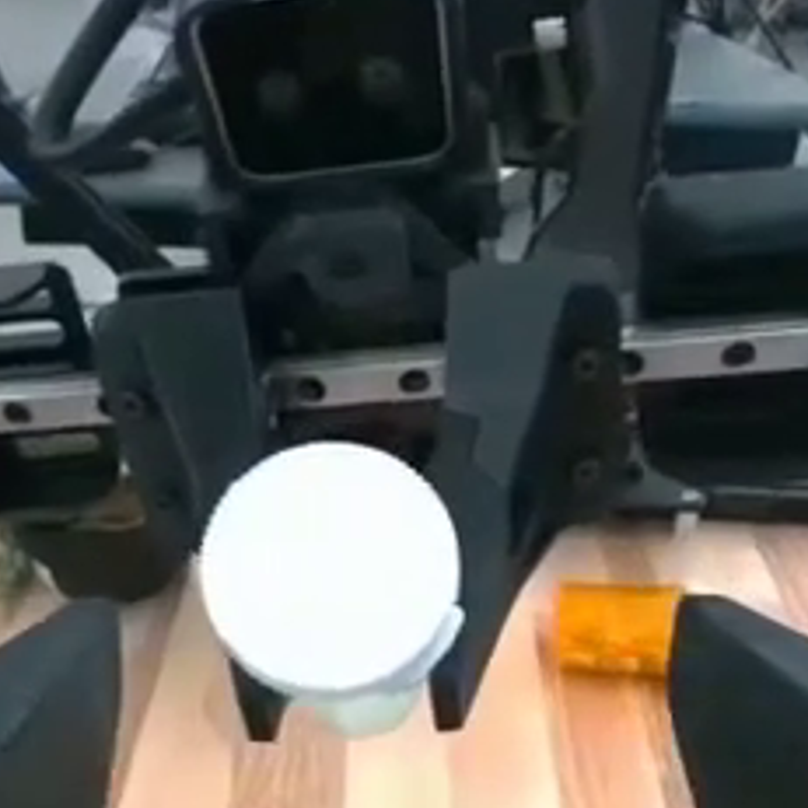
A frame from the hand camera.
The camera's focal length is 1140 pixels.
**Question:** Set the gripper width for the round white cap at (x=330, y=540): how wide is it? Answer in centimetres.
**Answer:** 2.7 centimetres.

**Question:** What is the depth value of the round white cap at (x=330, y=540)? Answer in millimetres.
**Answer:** 119 millimetres.

